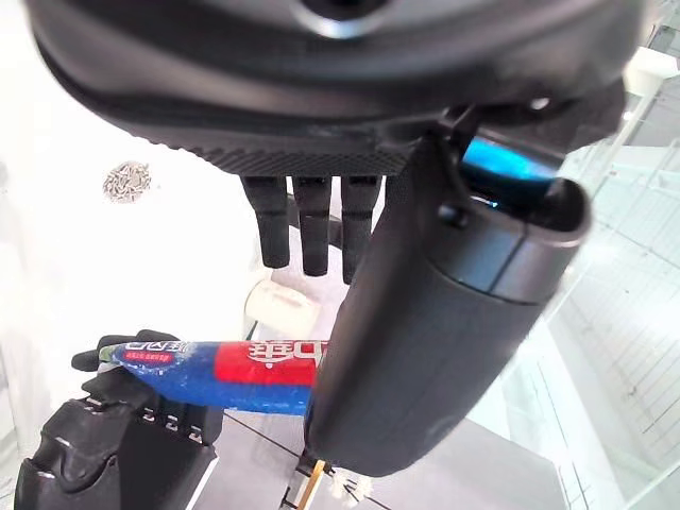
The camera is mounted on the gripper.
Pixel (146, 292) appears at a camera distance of 48.1 cm.
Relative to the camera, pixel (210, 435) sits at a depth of 19.5 cm.
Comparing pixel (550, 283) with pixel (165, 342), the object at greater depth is pixel (165, 342).
